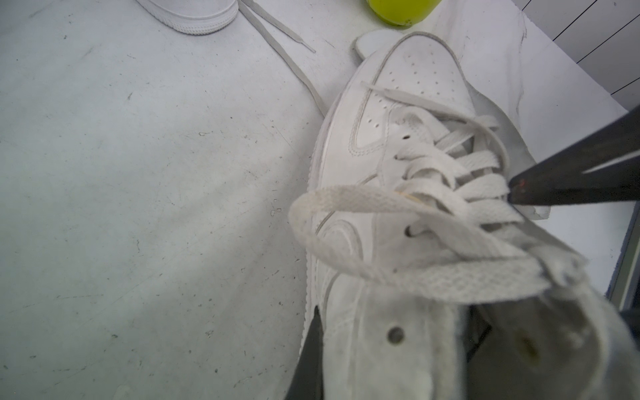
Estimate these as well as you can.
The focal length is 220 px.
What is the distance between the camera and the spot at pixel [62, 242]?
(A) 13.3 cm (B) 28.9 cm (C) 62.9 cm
A
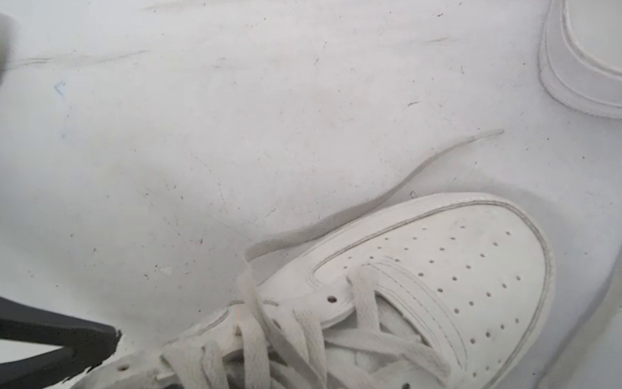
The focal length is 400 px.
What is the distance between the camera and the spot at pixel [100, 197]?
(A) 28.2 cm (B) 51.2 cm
A
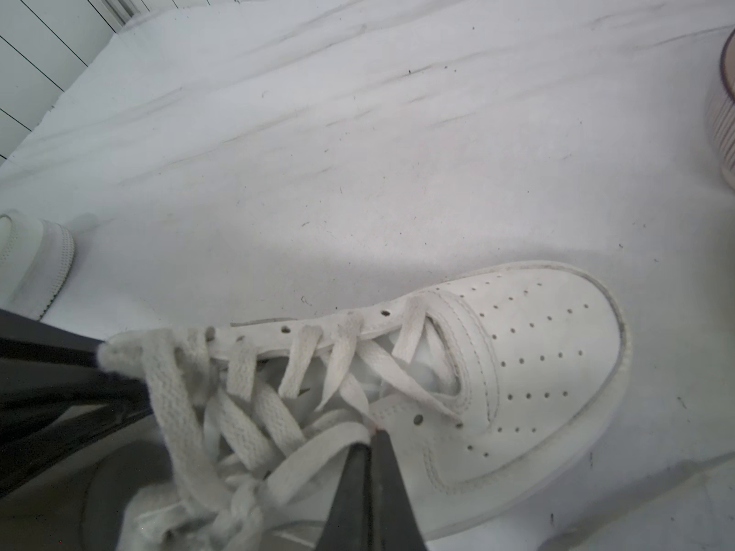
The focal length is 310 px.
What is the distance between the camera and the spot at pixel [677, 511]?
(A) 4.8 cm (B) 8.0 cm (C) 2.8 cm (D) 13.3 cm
D
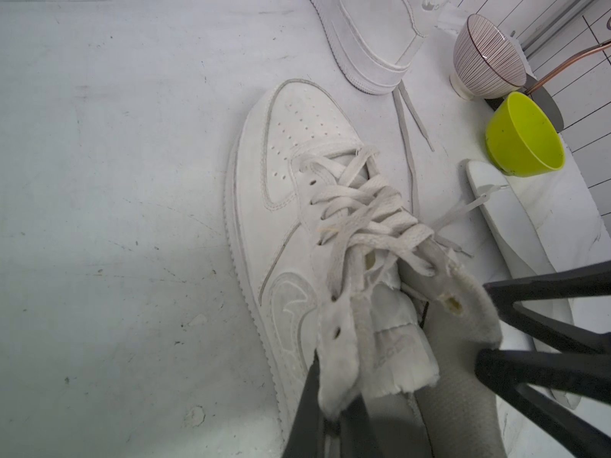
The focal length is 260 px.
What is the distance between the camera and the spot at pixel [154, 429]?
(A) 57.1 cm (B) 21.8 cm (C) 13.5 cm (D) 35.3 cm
C
